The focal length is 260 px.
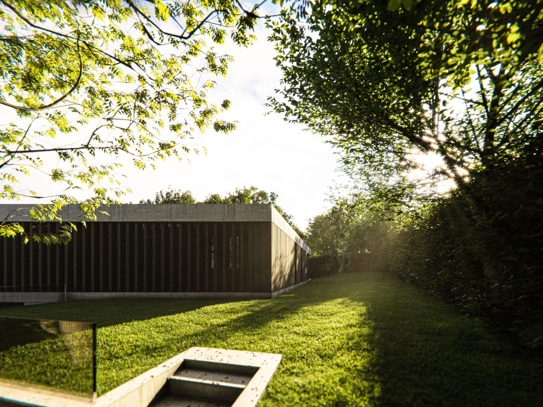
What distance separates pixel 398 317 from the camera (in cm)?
592

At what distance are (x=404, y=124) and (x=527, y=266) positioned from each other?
4517mm

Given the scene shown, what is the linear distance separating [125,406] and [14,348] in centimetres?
136

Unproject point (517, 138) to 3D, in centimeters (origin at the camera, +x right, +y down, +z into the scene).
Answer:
(332, -87, 348)

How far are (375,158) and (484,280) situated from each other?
562 centimetres

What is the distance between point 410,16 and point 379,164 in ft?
16.9

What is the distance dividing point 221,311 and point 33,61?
23.8 ft

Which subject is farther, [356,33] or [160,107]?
[160,107]

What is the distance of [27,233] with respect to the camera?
10.8 m

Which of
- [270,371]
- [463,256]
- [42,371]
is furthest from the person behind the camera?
[463,256]

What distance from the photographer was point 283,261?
13.1 metres

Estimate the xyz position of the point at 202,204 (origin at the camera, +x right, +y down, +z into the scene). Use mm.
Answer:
(-2854, 41, 10695)

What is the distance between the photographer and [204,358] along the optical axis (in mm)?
3822

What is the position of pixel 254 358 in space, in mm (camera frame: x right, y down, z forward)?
(-249, 2296, 3814)

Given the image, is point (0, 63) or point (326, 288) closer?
point (0, 63)

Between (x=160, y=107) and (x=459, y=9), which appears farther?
(x=160, y=107)

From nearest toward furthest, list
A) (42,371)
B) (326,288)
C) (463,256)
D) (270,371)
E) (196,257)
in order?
1. (42,371)
2. (270,371)
3. (463,256)
4. (196,257)
5. (326,288)

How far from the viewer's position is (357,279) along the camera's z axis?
20453mm

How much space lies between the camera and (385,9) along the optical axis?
4039 millimetres

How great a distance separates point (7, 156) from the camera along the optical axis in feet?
16.8

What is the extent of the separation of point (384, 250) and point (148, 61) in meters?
28.8

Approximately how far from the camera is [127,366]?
3721 mm

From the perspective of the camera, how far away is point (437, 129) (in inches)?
242
